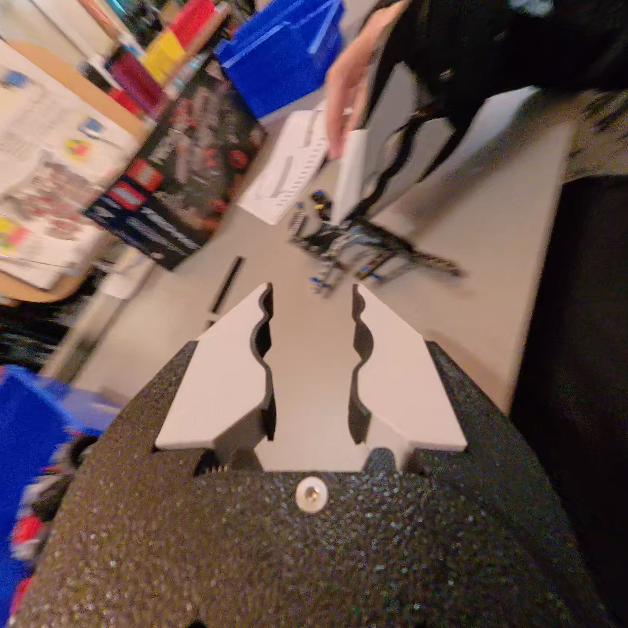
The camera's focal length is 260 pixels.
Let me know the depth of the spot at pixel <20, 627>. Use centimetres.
3.9
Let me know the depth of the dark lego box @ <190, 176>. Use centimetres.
39.9
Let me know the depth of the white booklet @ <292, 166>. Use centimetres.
39.6
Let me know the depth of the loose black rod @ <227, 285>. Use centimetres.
35.2
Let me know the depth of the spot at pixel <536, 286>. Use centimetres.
17.5
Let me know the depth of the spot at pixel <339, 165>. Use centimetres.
34.7
